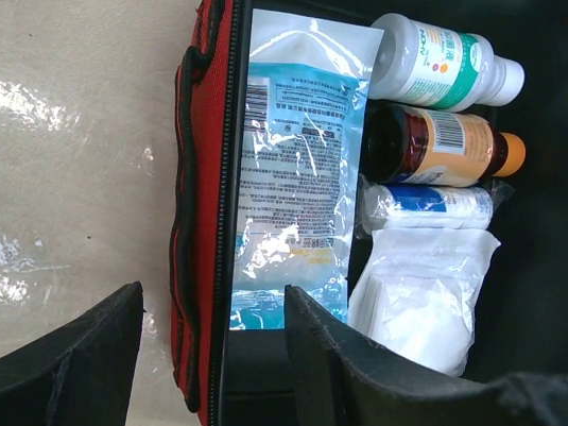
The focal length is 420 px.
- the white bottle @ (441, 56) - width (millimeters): 42
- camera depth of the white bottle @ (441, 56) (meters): 0.221
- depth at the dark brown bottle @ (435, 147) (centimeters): 22.4
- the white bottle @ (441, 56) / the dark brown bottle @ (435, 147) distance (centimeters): 4.8
